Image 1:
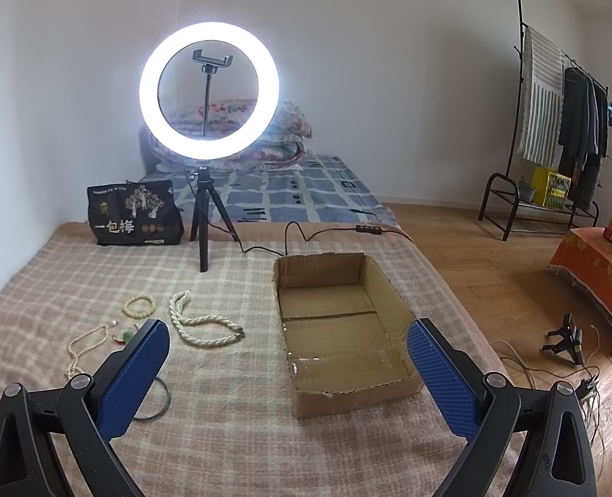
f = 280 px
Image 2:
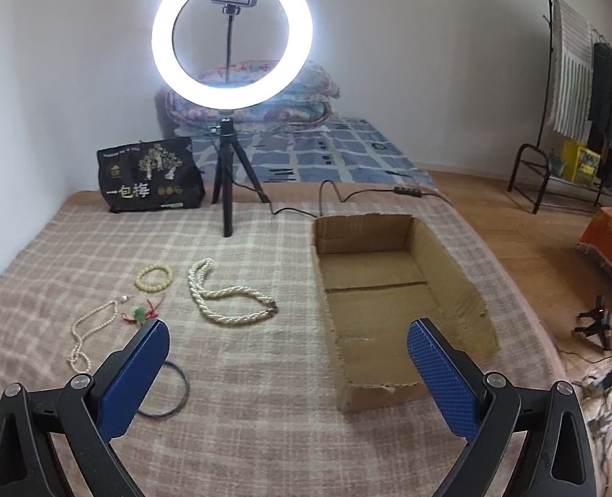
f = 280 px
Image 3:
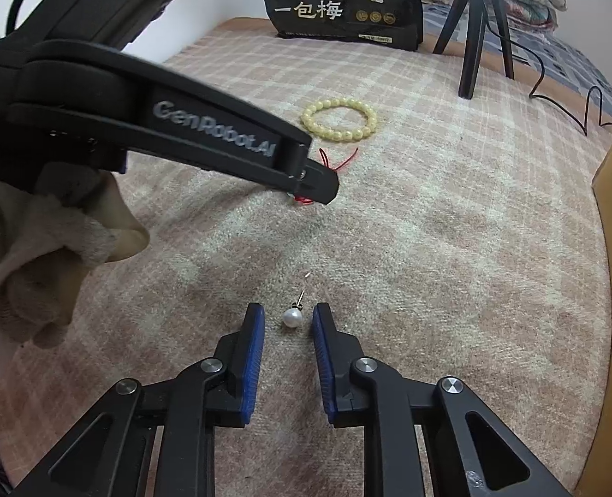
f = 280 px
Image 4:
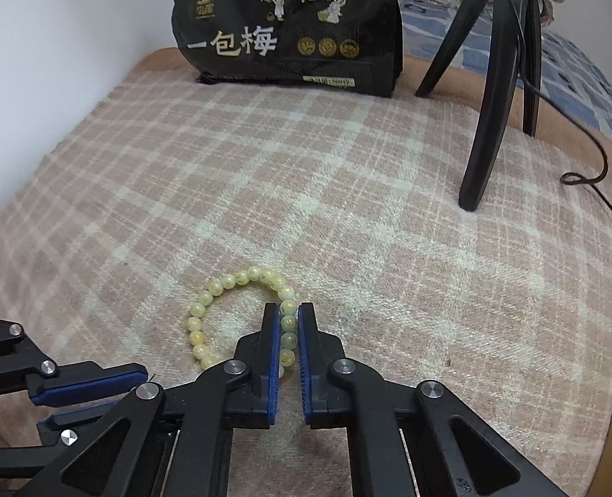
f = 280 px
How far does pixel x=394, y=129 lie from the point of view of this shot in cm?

19.2 cm

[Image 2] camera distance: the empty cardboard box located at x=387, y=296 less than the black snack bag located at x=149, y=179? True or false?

true

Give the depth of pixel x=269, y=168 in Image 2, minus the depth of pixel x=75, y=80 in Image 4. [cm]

52.3 cm

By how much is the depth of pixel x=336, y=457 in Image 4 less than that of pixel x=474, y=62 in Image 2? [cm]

117.3 cm

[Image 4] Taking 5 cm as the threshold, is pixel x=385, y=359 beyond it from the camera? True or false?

true

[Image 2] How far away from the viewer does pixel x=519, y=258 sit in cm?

97.0 cm

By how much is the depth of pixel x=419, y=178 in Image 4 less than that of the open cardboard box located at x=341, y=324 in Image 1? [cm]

25.2 cm

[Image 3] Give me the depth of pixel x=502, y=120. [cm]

19.5 cm

